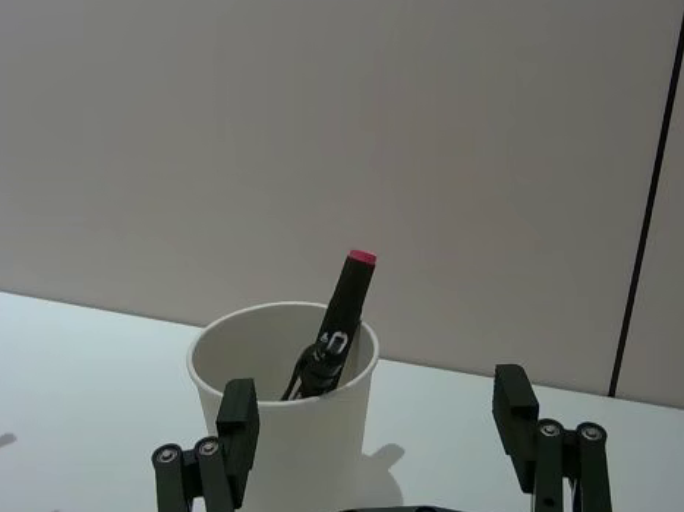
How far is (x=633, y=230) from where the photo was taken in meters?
0.365

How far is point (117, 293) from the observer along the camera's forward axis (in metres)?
0.522

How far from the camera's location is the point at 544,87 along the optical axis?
0.346m

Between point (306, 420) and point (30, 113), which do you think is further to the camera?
point (30, 113)

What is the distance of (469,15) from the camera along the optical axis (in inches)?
13.48

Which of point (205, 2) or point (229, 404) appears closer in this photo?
point (229, 404)

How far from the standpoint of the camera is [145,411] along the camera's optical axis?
0.408 metres

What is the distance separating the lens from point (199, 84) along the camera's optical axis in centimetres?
41.7

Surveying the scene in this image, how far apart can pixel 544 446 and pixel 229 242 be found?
0.361 metres

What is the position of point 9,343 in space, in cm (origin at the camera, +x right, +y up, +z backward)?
(-27.2, -7.1, -48.3)

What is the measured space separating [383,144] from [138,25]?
198 millimetres

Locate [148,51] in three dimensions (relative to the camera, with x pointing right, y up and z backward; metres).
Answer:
(-0.141, 0.150, -0.419)

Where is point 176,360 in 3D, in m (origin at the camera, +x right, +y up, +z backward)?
(-0.128, -0.081, -0.457)

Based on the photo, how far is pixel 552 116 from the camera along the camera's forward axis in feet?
1.153

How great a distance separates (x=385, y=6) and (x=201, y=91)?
0.491 feet

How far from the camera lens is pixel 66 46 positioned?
0.437m

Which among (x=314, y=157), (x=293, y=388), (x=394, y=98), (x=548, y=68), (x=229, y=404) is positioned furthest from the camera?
(x=314, y=157)

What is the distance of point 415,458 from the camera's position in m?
0.368

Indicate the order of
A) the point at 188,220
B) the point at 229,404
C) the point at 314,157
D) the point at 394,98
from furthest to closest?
the point at 188,220 → the point at 314,157 → the point at 394,98 → the point at 229,404

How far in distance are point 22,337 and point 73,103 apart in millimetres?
198

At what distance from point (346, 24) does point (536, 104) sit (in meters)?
0.132

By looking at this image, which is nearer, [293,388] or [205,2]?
[293,388]

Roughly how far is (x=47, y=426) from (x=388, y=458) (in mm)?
230
